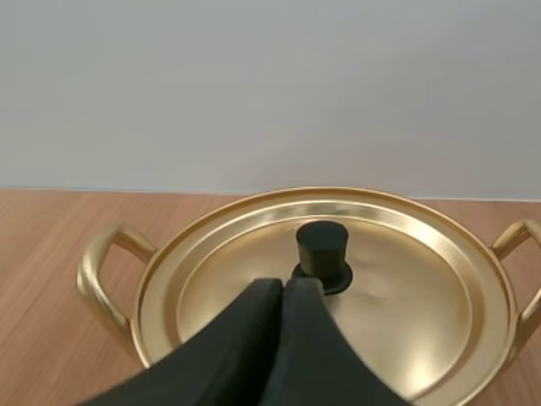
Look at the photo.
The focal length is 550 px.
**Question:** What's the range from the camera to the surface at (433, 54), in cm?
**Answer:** 37.4

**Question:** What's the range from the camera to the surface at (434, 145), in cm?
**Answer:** 41.2

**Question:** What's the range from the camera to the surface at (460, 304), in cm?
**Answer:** 24.1

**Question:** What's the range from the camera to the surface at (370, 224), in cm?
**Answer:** 30.2

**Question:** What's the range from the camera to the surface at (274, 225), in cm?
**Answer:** 30.7

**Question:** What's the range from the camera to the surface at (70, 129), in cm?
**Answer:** 44.1

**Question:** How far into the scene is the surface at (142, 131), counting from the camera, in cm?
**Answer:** 43.4

